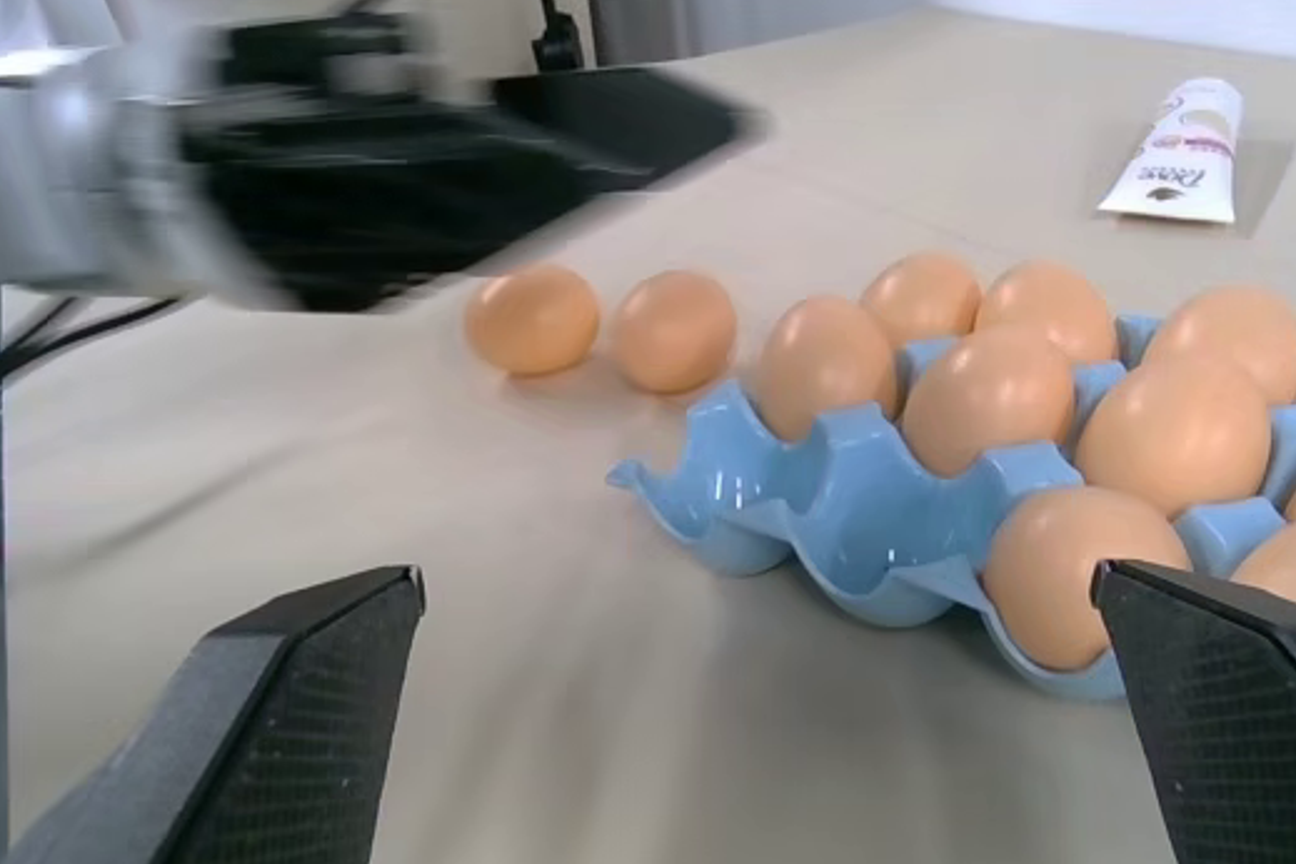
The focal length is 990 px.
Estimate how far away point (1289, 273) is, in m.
0.388
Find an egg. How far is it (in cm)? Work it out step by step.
Position in the image: (1045, 555)
Endpoints: (1009, 630), (1139, 499)
Apparent span = sqrt((1139 - 1009)^2 + (630 - 499)^2) = 185 px
Real span ≈ 4.0 cm
Distance from the camera = focal length * real span / apparent span = 990 * 4.0 / 185 = 21.4 cm
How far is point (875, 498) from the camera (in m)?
0.256
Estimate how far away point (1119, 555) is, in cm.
20.3
